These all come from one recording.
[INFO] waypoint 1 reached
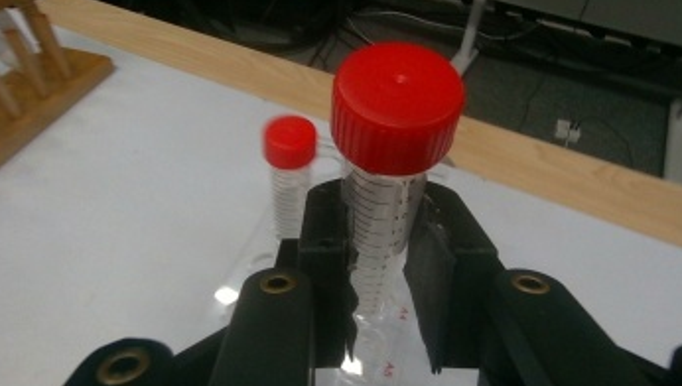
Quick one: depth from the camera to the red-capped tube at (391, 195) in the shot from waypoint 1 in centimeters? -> about 7.7 cm
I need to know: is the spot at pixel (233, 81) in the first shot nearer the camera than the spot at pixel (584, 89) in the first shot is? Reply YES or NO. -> YES
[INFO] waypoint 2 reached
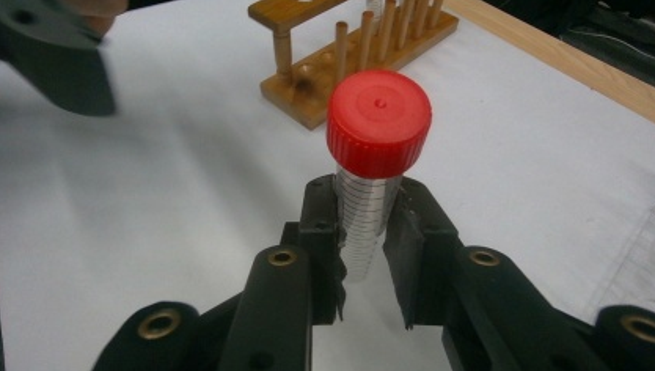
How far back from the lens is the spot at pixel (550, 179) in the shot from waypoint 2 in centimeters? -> about 26.6 cm
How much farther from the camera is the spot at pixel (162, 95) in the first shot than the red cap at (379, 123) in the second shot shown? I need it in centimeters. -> 33.0 cm
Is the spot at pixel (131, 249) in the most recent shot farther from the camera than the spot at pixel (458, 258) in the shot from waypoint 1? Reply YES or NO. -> YES
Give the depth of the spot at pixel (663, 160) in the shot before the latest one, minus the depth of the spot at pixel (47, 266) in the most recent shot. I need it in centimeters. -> 108.7 cm
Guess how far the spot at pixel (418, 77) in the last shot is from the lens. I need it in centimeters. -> about 34.4 cm
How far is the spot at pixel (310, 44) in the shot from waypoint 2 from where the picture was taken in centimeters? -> about 37.7 cm
